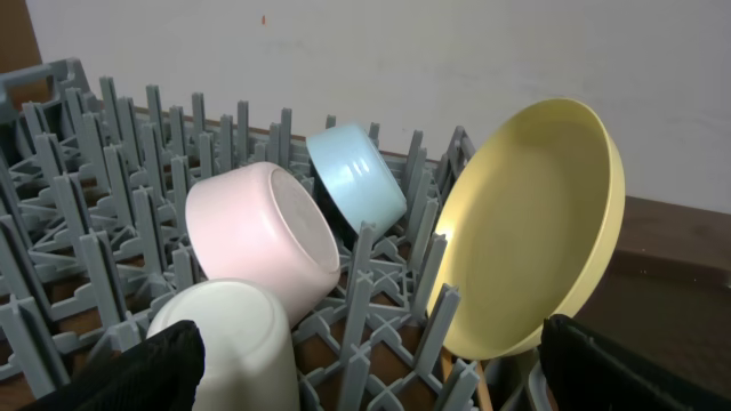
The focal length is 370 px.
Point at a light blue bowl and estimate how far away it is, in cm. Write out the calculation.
Pixel: (359, 182)
Edge pixels: (327, 129), (387, 228)
Apparent size = √((387 − 327)² + (228 − 129)²) = 116 px
Real size ≈ 10.1 cm
Depth = focal length × real size / apparent size = 370 × 10.1 / 116 = 32.2 cm
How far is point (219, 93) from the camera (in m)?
0.583
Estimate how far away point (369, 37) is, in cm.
53.0
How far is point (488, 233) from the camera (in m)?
0.302
